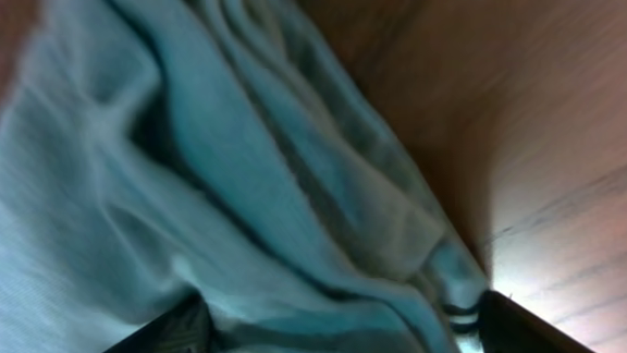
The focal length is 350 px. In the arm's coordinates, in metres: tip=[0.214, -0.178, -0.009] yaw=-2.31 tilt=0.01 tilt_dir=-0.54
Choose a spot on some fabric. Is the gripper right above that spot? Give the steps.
Fabric: pixel (208, 174)
Going straight down, the gripper lands at: (341, 323)
Gap right in the image ≈ -0.029 m
Gap up in the image ≈ 0.042 m
Image right, in the arm's axes = (cos(yaw), sin(yaw)) = (cos(-2.31), sin(-2.31)) = (-0.674, -0.739)
Image up, in the arm's axes = (-sin(yaw), cos(yaw)) = (0.739, -0.674)
Move = gap right × image right + gap up × image up = -0.029 × (-0.674, -0.739) + 0.042 × (0.739, -0.674) = (0.051, -0.007) m
New position = tip + move = (0.214, -0.178) + (0.051, -0.007) = (0.265, -0.185) m
Distance to move = √(0.051² + (-0.007)²) = 0.051 m
Lined up (within 0.02 m)? 0.051 ≥ 0.02, so no
